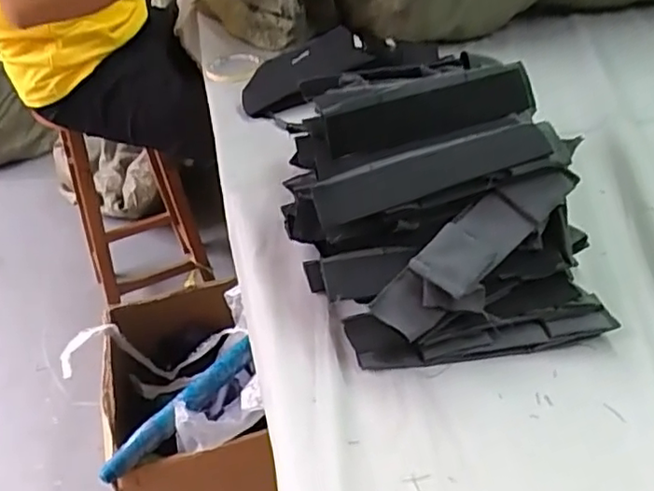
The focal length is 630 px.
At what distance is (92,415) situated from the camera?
1.362 metres

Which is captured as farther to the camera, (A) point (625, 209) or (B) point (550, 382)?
(A) point (625, 209)

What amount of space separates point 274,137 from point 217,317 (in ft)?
2.002

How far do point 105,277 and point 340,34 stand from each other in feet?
3.655

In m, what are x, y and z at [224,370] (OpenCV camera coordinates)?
(-0.174, 0.210, 1.058)

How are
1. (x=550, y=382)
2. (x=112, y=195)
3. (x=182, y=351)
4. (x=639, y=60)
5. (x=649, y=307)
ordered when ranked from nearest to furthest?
(x=550, y=382) → (x=649, y=307) → (x=639, y=60) → (x=182, y=351) → (x=112, y=195)

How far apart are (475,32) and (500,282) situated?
2.059ft

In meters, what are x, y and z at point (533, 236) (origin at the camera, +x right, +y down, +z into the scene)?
(0.163, -0.007, 0.513)

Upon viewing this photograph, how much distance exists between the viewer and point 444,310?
481 mm

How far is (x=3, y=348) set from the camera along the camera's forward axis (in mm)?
1554

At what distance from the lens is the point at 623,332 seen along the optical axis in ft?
1.661

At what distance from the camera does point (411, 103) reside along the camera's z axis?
562 mm

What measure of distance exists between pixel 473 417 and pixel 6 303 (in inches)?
62.11

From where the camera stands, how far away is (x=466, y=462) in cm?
43.5

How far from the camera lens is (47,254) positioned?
1.804 metres

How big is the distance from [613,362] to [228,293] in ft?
2.942

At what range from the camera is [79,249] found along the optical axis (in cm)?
177.5

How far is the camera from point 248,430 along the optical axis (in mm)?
988

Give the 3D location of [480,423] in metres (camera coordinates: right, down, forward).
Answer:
(0.109, 0.127, 0.461)

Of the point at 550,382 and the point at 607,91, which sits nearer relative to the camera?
the point at 550,382

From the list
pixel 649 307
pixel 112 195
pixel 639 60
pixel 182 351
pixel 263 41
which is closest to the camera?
pixel 649 307

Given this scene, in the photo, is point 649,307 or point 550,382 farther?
point 649,307

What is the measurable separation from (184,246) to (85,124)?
2.070 ft
